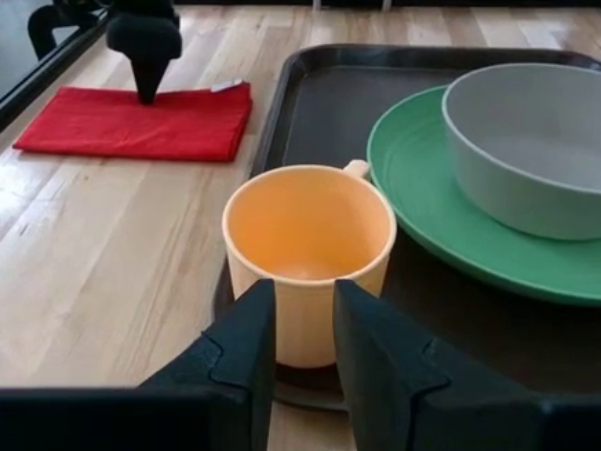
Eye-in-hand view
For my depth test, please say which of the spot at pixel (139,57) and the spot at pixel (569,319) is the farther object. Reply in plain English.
Out of the spot at pixel (139,57) and the spot at pixel (569,319), the one further from the camera is the spot at pixel (139,57).
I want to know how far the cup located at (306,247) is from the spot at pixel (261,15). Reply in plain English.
Going straight from the cup located at (306,247) to the spot at pixel (261,15) covers 52.6 centimetres.
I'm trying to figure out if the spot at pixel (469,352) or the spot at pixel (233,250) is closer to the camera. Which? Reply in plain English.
For the spot at pixel (469,352) versus the spot at pixel (233,250), closer to the camera is the spot at pixel (233,250).
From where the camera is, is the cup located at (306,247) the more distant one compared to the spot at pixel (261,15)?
No
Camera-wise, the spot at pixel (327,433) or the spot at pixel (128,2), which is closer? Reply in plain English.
In the depth comparison of the spot at pixel (327,433) and the spot at pixel (128,2), the closer one is the spot at pixel (327,433).
